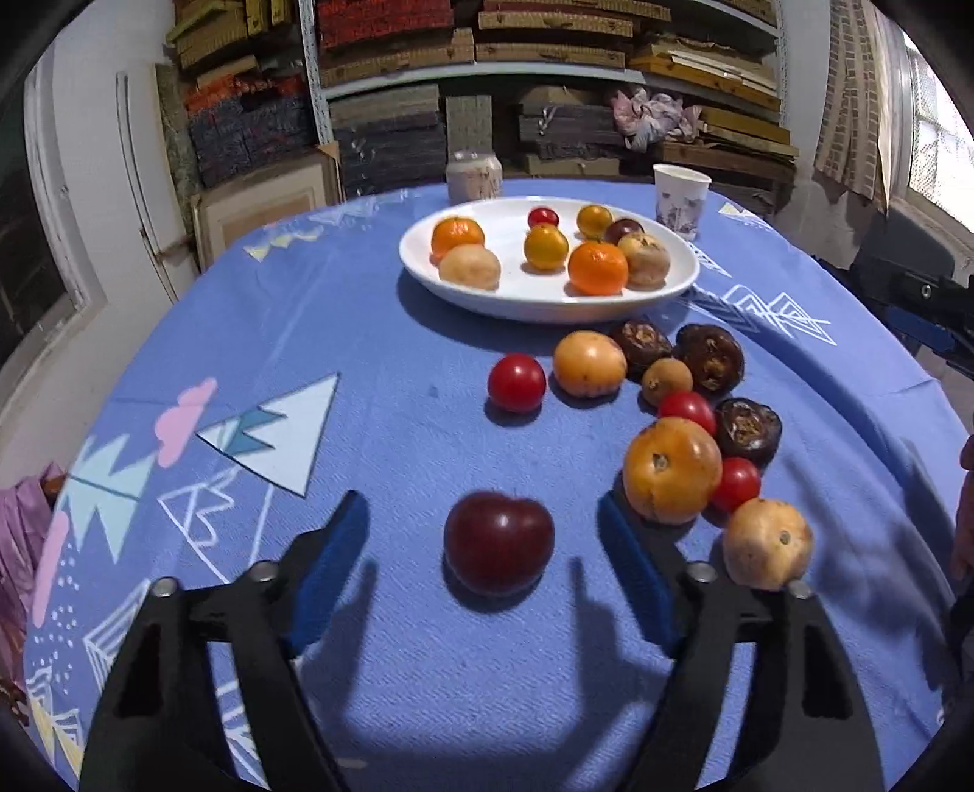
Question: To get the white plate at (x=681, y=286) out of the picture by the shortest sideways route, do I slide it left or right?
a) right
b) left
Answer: a) right

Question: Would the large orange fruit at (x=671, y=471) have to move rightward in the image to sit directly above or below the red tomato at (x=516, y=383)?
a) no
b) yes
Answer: a) no

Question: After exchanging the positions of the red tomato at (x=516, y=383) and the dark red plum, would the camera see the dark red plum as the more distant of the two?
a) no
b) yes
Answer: b) yes

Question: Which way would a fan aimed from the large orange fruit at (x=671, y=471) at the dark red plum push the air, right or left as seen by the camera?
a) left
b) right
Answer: a) left

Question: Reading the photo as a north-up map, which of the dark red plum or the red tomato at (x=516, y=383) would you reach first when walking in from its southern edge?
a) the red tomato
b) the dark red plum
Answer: b) the dark red plum

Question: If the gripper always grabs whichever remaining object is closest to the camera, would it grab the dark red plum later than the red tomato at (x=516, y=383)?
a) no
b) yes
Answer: a) no

